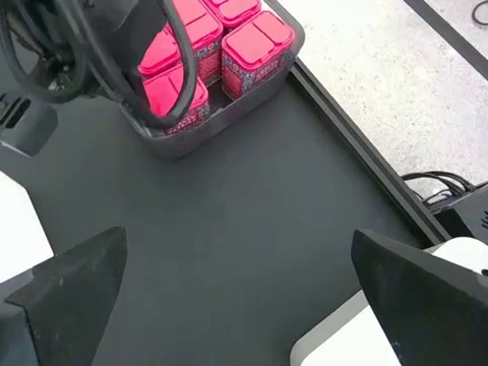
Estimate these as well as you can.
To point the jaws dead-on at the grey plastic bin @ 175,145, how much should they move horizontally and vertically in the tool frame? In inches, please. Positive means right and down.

[-2.0, +1.1]

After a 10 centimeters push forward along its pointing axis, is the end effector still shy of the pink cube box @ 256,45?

yes

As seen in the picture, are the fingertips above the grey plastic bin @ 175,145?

no

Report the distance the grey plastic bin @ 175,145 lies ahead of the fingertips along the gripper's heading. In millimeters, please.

240

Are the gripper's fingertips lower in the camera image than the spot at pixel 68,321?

no

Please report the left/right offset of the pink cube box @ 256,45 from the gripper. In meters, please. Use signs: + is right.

+0.032

